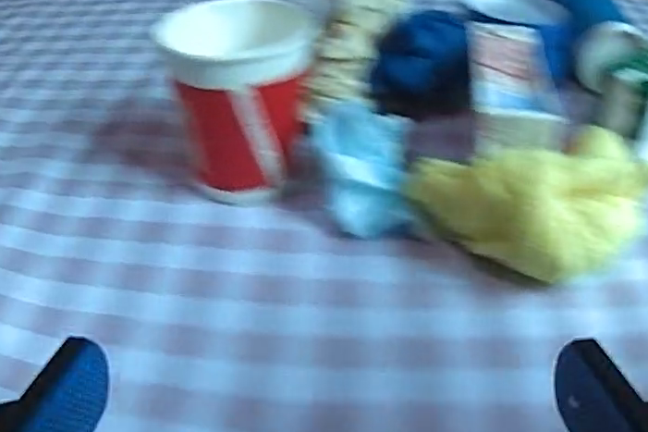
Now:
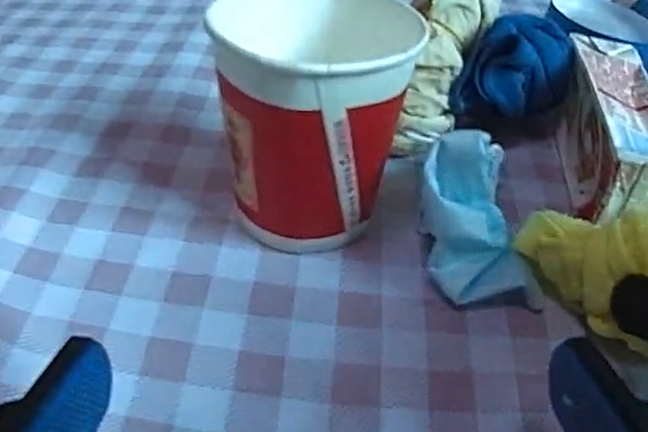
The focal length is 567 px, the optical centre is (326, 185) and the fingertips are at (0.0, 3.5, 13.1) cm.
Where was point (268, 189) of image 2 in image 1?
[209, 154]
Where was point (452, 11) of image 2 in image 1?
[361, 13]
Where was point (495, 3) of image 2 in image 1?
[403, 4]
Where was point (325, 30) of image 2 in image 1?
[248, 37]
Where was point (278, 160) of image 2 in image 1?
[214, 133]
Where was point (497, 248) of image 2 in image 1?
[383, 188]
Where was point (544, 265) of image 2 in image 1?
[430, 203]
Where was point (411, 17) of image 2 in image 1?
[303, 18]
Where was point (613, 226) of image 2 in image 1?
[483, 167]
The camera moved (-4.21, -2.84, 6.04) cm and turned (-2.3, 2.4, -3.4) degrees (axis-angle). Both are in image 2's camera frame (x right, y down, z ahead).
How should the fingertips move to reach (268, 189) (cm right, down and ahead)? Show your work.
In image 1: (209, 154)
Lens distortion: small
Corrected for the turn = (209, 154) rotated by (2.3, -2.4, 3.4) degrees = (186, 123)
Disparity in x = 186 - 268 = -82 px
Pixels from centre = 186 - 326 = -140 px
Depth = (focal length * move right - pixels from centre * move ahead) / disparity = (567 * (-4.21) - (-140) * 6.04) / (-82) = (-2387.07 - (-845.6)) / (-82) = -1541.47 / (-82) = 18.8 cm
Right of the camera = (x - centre x) * depth / focal length = (268 - 326) * 18.8 / 567 = -1.9 cm
Down from the camera = (y - centre y) * depth / focal length = (189 - 185) * 18.8 / 567 = 0.1 cm
Offset = (right, down, depth) - fingertips = (-1.9, 0.1, 18.8) - (0.0, 3.5, 13.1) = (-1.9, -3.4, 5.7) cm
Between the fingers? no
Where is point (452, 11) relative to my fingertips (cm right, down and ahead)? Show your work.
In image 1: (361, 13)
Lens distortion: small
Corrected for the turn = (361, 13) rotated by (2.3, -2.4, 3.4) degrees = (348, -10)
Disparity in x = 348 - 452 = -104 px
Pixels from centre = 348 - 326 = 22 px
Depth = (focal length * move right - pixels from centre * move ahead) / disparity = (567 * (-4.21) - 22 * 6.04) / (-104) = (-2387.07 - 132.88) / (-104) = -2519.95 / (-104) = 24.2 cm
Right of the camera: about 5.7 cm
Down from the camera: about -7.8 cm
Offset = (right, down, depth) - fingertips = (5.7, -7.8, 24.2) - (0.0, 3.5, 13.1) = (5.7, -11.3, 11.1) cm
Between the fingers? no
